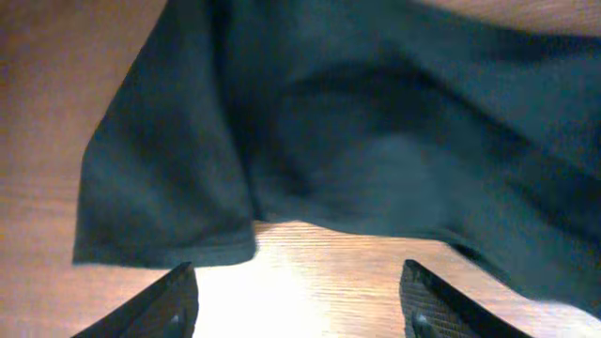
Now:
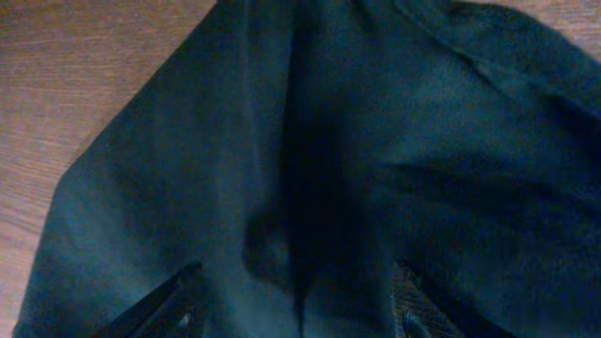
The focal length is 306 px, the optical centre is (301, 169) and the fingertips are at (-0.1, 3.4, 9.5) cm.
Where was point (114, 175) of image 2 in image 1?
[122, 129]
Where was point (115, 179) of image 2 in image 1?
[123, 132]
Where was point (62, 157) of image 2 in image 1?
[84, 138]
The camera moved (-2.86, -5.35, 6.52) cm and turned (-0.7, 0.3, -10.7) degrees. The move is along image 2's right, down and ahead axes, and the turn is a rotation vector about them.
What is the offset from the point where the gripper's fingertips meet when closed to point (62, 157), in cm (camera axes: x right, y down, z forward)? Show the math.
Same point in image 1: (84, 138)
Lens distortion: small
Without the rotation = (84, 138) rotated by (0.7, -0.3, 10.7) degrees = (91, 94)
Shift in y = 94 - 157 = -63 px
Pixels from centre = 94 - 169 = -75 px
Depth = (focal length × move down - pixels from centre × move ahead) / shift = (306 × (-5.35) - (-75) × 6.52) / (-63) = (-1637.1 - (-489)) / (-63) = -1148.1 / (-63) = 18.2 cm
Right of the camera ≈ -14.4 cm
Down from the camera ≈ -0.7 cm
Offset = (right, down, depth) - fingertips = (-14.4, -0.7, 18.2) - (-0.1, 3.4, 9.5) = (-14.3, -4.1, 8.7) cm
Between the fingers? no
